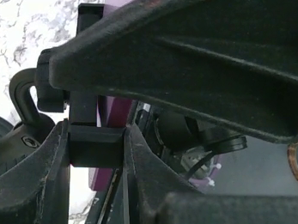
### distance from camera to the point at (137, 25)? Tell me briefly.
About 0.090 m from the camera.

### What distance is there between the point at (258, 27) and the point at (260, 14)? Tell me briefly.
~0.004 m

### Nearer to camera: the point at (127, 100), or the point at (260, 14)? Tell me briefly.
The point at (260, 14) is the nearer one.

### How far back from the lens is the point at (258, 27)? Tell me briefly.
Maybe 0.093 m.

